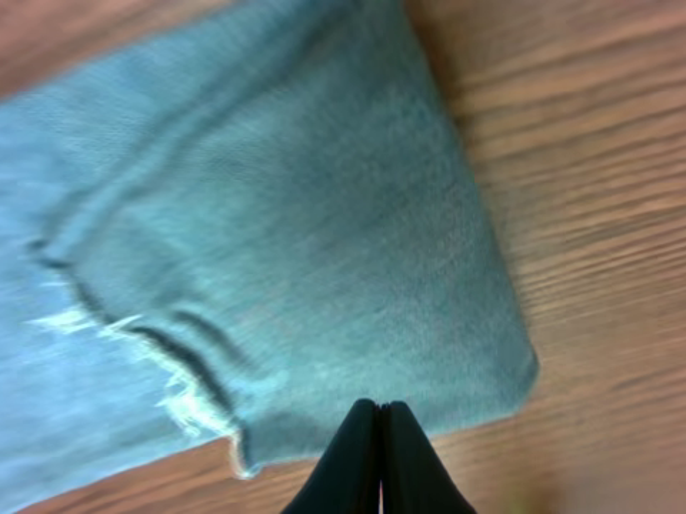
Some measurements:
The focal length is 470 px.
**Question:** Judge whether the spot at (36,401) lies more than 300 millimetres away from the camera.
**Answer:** no

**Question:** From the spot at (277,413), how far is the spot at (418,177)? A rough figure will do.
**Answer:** 145 millimetres

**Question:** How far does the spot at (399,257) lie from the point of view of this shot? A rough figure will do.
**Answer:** 187 millimetres

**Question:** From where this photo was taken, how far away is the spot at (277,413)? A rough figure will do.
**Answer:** 242 millimetres

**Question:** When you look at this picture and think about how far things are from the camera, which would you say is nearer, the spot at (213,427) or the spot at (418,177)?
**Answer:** the spot at (418,177)

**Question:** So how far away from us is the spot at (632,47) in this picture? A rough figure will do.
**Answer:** 139 millimetres

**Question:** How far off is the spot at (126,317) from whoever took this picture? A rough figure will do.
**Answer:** 211 millimetres

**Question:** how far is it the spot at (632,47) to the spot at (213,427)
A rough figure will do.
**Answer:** 250 millimetres

